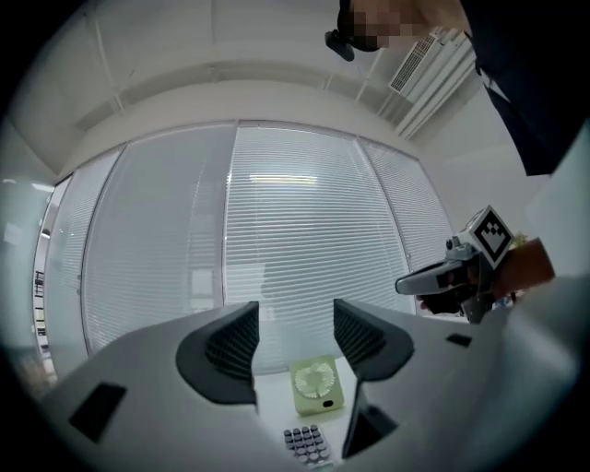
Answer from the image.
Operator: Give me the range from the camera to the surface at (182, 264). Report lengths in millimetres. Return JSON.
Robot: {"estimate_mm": 486}
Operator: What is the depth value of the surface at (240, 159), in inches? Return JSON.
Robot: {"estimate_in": 27.9}
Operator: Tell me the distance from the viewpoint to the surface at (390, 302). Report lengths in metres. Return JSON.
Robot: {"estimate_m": 0.627}
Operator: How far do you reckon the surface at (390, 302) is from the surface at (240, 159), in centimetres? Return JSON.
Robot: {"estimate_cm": 116.4}
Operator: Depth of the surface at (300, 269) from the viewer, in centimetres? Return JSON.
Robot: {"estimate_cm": 59.9}
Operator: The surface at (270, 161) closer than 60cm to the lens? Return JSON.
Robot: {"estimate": false}
